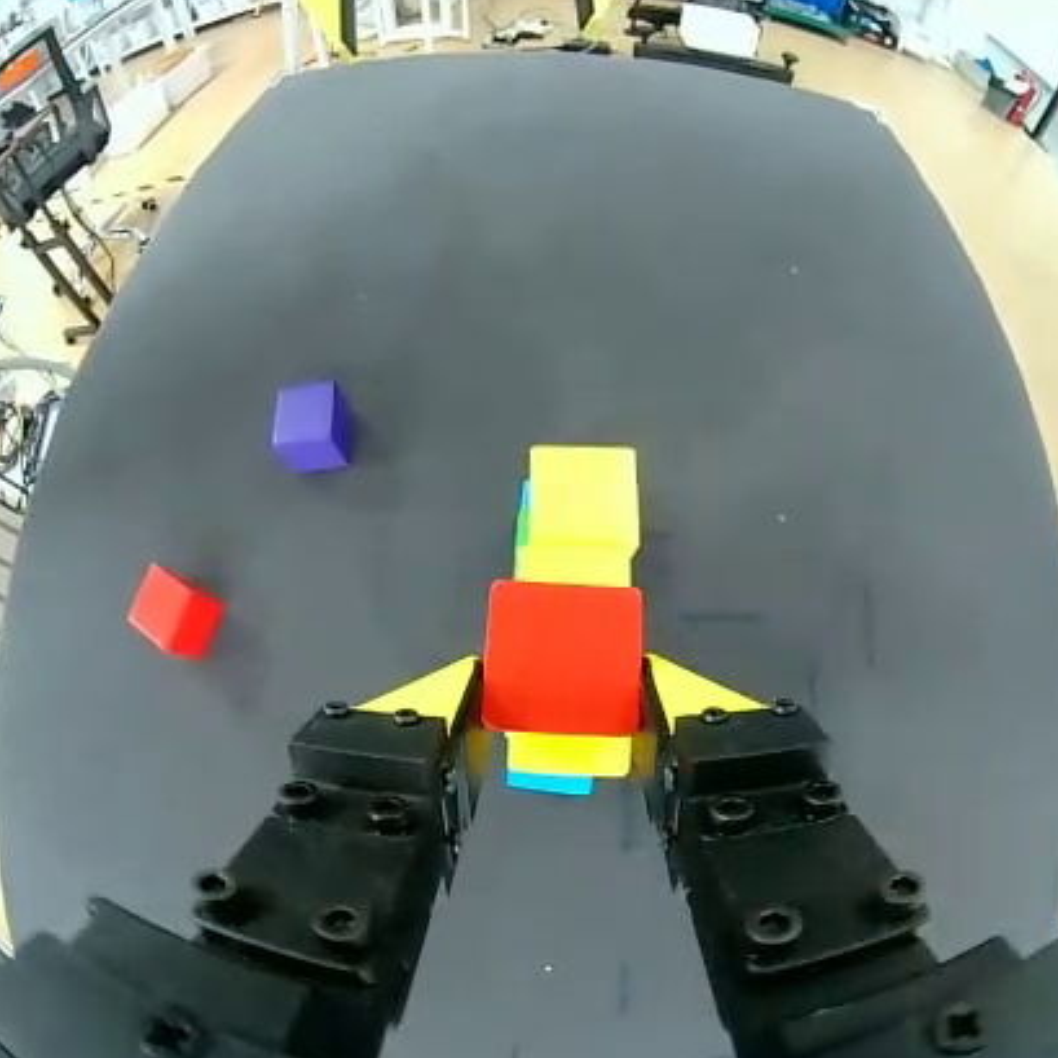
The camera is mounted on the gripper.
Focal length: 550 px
> What gripper opening do I need for the red cube? Roughly is fine. Spell it out.
Three centimetres
